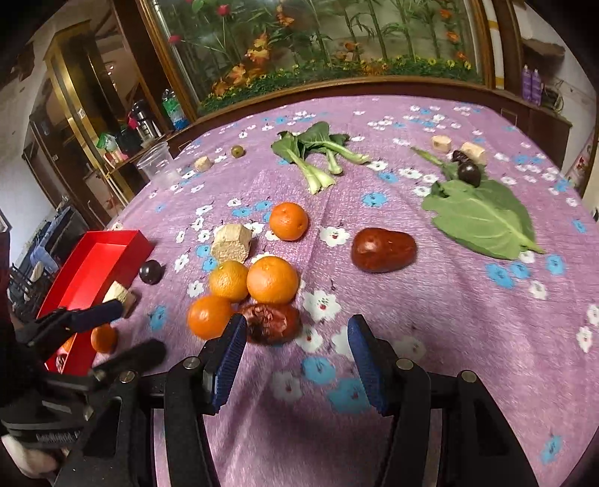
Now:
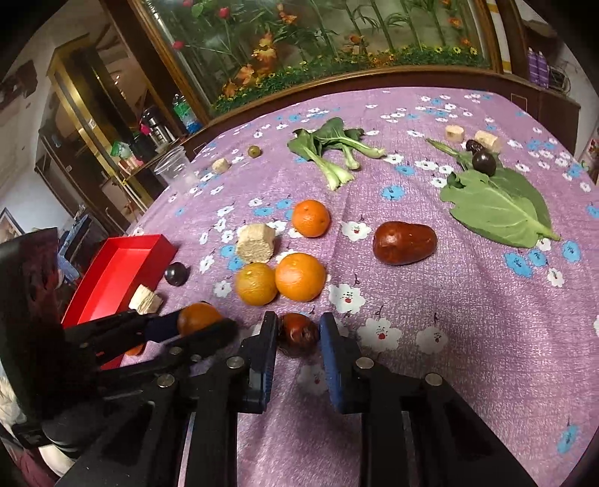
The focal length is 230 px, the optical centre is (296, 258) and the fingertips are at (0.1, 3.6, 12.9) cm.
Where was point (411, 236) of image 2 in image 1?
[390, 244]
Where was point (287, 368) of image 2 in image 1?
[258, 373]
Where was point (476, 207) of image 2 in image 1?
[459, 217]
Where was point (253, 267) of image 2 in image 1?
[225, 268]
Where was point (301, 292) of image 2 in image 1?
[272, 296]
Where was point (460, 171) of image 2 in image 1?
[444, 181]
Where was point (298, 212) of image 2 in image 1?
[276, 214]
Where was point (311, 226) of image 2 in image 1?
[288, 229]
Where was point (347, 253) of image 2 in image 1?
[324, 259]
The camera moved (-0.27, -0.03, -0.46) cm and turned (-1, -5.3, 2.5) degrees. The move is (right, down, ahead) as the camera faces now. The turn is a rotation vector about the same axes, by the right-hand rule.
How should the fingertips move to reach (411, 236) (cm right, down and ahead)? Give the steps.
Same point in image 1: (390, 244)
Lens distortion: small
Corrected for the turn = (390, 244) rotated by (1, 5.3, -2.5) degrees = (415, 235)
Shift in x = 415 - 411 = 4 px, too small to triangulate
Depth by eye ~ 14.0 cm
Right of the camera ~ 7.7 cm
Down from the camera ~ -1.4 cm
From the fingertips = (right, down, depth) - fingertips = (7.7, -1.4, 14.0) - (0.1, 3.6, 12.9) = (7.6, -5.0, 1.1) cm
Would the fingertips close on that exact spot? no
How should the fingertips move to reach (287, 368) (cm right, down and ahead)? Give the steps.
Same point in image 1: (258, 373)
Lens distortion: too large to triangulate
Depth by eye ~ 13.8 cm
Right of the camera ~ -0.6 cm
Down from the camera ~ 7.2 cm
From the fingertips = (right, down, depth) - fingertips = (-0.6, 7.2, 13.8) - (0.1, 3.6, 12.9) = (-0.7, 3.6, 0.9) cm
Would the fingertips close on that exact spot? no
